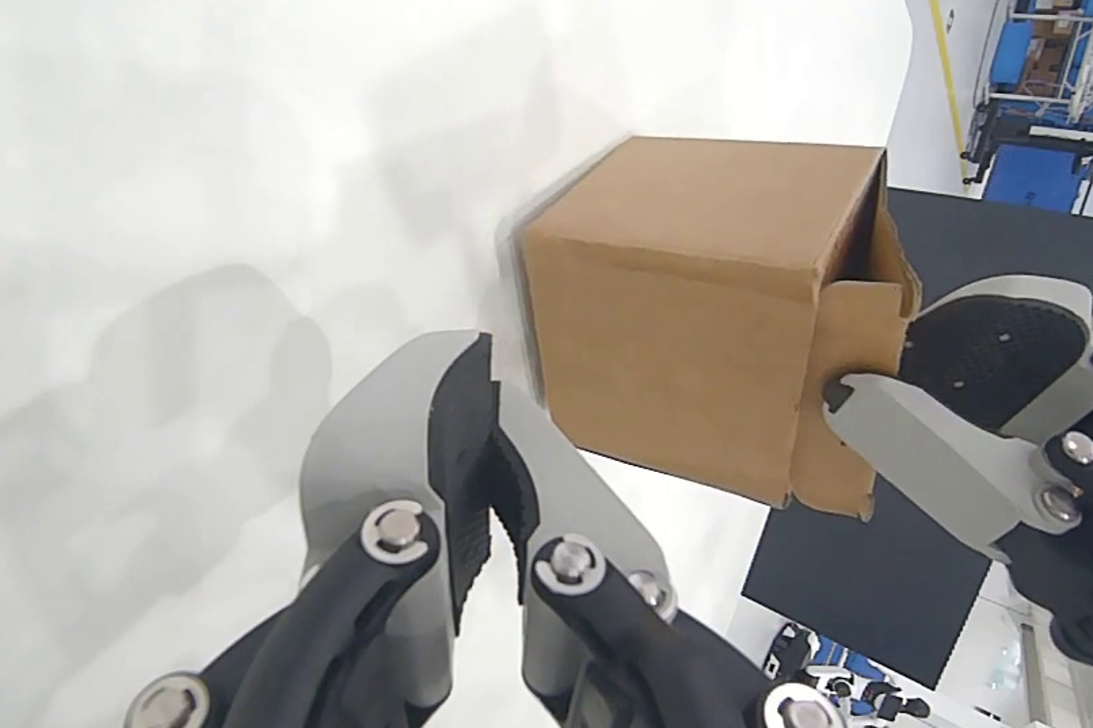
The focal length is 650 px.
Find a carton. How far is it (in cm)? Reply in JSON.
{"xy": [682, 323], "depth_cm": 17.4}
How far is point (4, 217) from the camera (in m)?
0.099
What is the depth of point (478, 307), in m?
0.196
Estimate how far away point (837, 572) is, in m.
1.073
